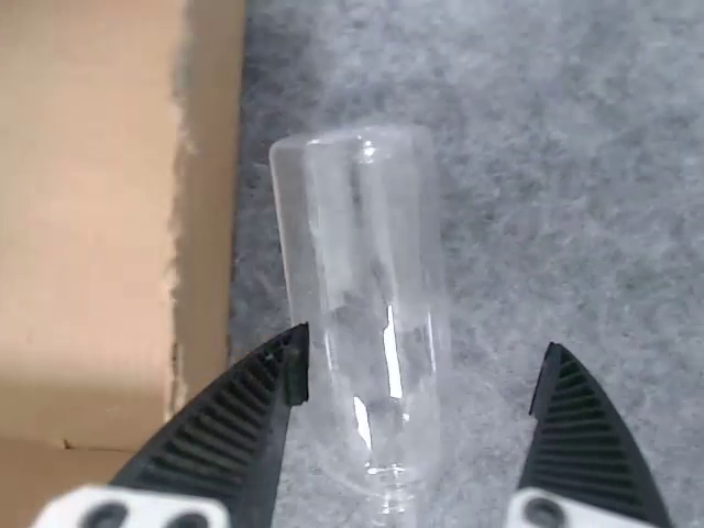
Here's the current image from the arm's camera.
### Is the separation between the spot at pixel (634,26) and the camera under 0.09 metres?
No

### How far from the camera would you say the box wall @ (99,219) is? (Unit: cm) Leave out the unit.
16.3

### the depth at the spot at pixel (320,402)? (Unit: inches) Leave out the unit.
6.4

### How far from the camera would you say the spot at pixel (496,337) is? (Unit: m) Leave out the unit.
0.162

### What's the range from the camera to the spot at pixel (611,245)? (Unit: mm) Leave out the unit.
162

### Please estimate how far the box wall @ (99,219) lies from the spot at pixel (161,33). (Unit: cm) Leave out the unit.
6.3

